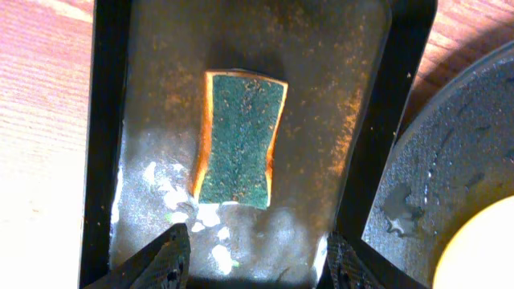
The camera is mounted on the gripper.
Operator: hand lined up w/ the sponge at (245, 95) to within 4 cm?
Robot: Yes.
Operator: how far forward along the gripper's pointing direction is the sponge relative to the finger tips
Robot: I'd say 8.9 cm.
